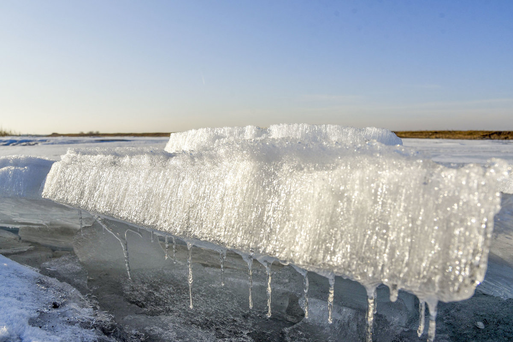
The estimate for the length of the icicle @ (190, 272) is 7 inches.
